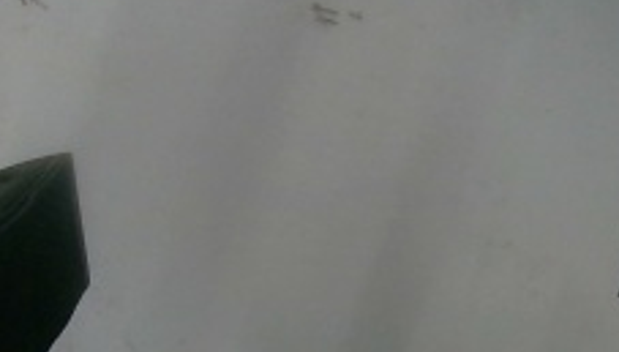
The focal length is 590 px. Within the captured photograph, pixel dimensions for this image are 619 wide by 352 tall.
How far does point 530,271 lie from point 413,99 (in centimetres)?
6.3

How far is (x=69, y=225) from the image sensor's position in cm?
8.9

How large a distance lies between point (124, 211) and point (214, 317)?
0.146ft

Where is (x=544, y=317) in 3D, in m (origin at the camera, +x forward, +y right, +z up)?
(0.182, 0.071, -0.043)

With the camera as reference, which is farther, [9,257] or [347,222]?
[347,222]

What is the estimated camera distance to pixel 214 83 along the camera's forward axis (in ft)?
0.617

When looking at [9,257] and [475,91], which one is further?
[475,91]

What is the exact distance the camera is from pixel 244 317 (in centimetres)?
18.7

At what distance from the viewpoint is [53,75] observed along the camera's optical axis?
0.627 ft

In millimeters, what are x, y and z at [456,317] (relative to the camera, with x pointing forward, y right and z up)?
(184, 45, -43)

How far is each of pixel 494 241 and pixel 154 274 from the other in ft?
0.351

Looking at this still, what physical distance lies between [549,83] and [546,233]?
0.046 metres

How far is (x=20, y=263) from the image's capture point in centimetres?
7.6

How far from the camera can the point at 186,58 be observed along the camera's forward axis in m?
0.189

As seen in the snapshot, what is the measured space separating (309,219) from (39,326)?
111 millimetres

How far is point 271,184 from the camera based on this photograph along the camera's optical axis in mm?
187

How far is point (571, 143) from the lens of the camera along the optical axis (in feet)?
0.597

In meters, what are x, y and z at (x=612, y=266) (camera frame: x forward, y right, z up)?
(0.181, 0.091, -0.027)

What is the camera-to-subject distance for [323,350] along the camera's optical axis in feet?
0.610

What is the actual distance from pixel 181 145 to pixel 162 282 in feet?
0.144

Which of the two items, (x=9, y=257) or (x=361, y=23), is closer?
(x=9, y=257)
